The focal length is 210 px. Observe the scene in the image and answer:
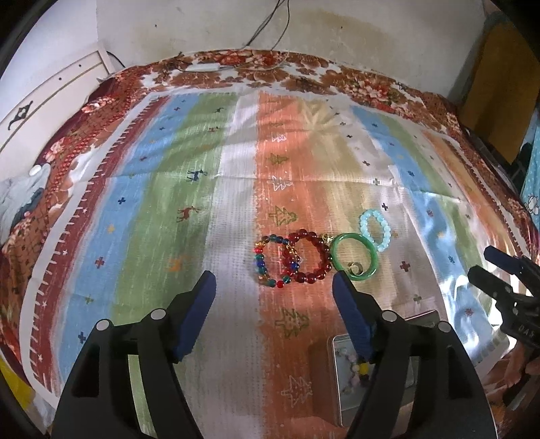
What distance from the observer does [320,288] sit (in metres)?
0.248

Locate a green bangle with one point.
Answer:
(353, 256)

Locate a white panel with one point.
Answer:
(50, 91)

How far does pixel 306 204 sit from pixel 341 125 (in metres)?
0.321

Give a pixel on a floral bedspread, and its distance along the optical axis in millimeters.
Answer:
[303, 70], 696 millimeters

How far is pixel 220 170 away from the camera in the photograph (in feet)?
1.129

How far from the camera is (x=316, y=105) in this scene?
21.64 inches

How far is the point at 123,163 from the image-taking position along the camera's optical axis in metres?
0.336

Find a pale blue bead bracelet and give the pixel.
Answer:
(375, 230)

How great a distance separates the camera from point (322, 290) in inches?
9.69

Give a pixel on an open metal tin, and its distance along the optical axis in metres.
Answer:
(341, 381), 0.125 metres

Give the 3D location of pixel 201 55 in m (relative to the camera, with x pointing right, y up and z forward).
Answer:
(-0.330, 0.766, 0.676)

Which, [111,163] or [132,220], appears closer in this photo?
[132,220]

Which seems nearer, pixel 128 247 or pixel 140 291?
pixel 140 291

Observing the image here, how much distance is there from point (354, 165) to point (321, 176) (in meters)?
0.092

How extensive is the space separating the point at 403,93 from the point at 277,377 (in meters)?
1.184

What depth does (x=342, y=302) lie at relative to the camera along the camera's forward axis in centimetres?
10.1

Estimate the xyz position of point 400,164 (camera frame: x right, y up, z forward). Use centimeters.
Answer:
(31.0, 14.3, 42.6)

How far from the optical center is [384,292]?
0.249 meters

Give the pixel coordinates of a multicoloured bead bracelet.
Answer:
(270, 261)

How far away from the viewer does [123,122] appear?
1.403 feet

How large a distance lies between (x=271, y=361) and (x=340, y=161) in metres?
0.370

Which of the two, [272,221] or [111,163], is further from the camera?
[111,163]
